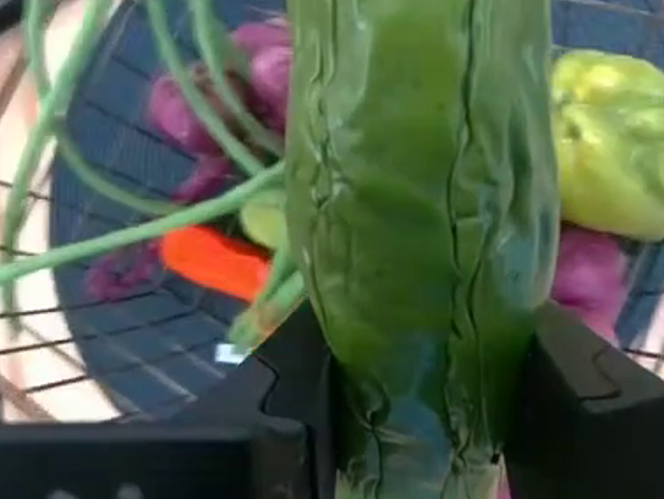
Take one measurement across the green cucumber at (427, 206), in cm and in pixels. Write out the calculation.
True size ≈ 3.6 cm
Opposite edges: (286, 206), (559, 206)
Size in the image = 559 - 286 = 273 px
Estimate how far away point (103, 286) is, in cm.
34.8
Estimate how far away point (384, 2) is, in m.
0.06
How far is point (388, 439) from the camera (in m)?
0.08
